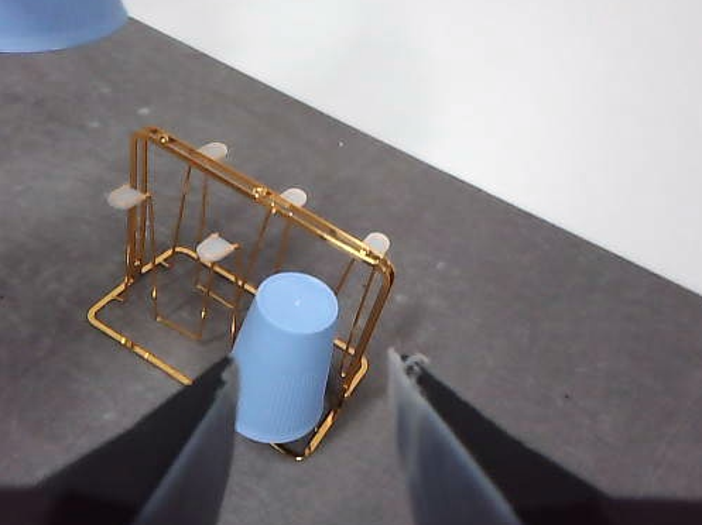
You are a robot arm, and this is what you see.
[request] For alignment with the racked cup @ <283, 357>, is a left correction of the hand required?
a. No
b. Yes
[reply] b
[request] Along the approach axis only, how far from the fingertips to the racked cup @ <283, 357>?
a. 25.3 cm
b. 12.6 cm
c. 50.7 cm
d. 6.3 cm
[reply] a
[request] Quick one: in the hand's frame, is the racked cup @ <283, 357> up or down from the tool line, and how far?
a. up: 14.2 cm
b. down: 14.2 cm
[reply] b
